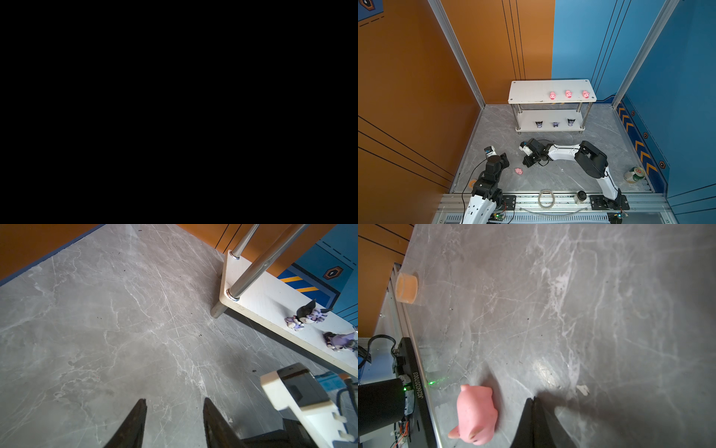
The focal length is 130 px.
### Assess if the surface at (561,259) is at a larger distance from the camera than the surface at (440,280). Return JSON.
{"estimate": false}

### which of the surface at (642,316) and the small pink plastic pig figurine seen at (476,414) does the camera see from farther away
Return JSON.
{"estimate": "small pink plastic pig figurine seen at (476,414)"}

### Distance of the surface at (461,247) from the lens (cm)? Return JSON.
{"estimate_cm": 16}

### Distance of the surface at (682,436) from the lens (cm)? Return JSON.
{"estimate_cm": 6}

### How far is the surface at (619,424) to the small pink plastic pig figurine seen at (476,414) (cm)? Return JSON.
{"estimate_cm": 10}

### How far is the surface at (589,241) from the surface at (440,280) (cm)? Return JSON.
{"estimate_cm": 21}

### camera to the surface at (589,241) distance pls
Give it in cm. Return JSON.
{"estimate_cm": 8}

